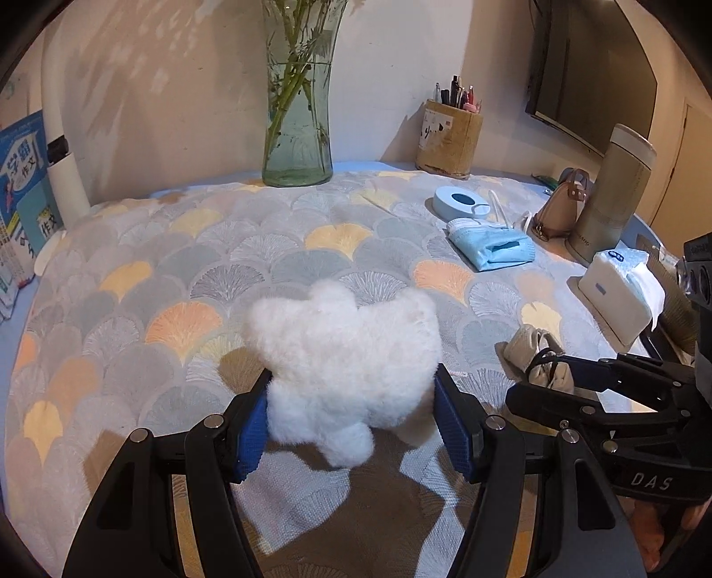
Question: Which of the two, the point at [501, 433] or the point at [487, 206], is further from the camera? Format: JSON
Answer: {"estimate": "point at [487, 206]"}

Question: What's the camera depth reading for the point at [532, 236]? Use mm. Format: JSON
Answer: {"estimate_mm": 283}

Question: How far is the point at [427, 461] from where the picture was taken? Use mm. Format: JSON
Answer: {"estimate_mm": 111}

